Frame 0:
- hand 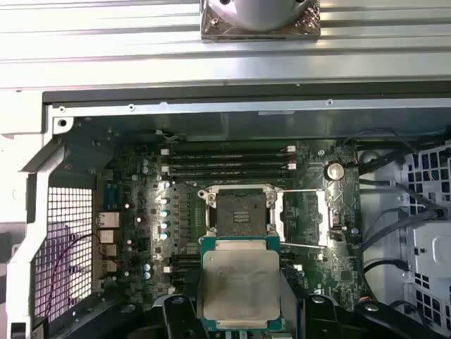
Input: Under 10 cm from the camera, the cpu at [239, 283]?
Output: No
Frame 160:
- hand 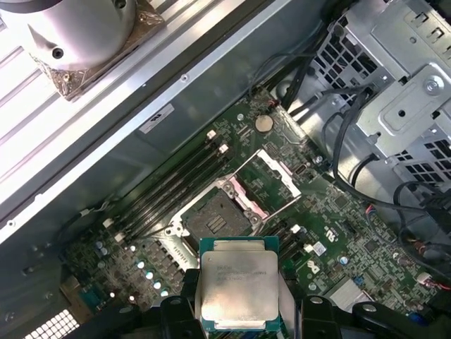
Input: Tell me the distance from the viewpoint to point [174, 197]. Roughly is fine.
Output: 32 cm
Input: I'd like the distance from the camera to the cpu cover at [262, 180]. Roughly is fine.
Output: 32 cm
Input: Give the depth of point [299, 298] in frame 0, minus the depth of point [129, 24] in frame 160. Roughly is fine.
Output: -22 cm
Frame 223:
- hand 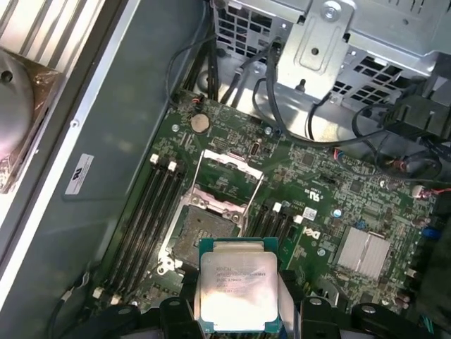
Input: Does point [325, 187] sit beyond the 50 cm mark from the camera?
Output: No
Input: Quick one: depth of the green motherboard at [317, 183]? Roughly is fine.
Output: 30 cm
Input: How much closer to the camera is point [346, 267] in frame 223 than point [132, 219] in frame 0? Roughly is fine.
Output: 5 cm
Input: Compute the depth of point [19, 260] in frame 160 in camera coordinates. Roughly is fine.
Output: 23 cm
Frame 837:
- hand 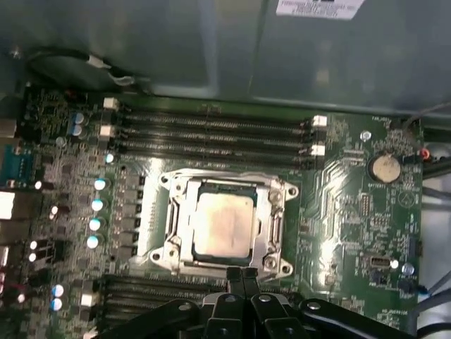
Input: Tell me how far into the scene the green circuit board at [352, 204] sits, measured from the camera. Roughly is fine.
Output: 20 cm
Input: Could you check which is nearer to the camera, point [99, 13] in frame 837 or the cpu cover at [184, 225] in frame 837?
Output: Point [99, 13] in frame 837
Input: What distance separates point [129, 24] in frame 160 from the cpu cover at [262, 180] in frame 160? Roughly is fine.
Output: 25 cm
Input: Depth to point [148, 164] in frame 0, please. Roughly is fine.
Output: 34 cm
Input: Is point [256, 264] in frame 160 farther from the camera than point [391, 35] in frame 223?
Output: No
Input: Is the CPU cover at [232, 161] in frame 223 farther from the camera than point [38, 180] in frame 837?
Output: Yes
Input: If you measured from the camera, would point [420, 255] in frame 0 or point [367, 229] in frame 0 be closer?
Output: Point [420, 255] in frame 0
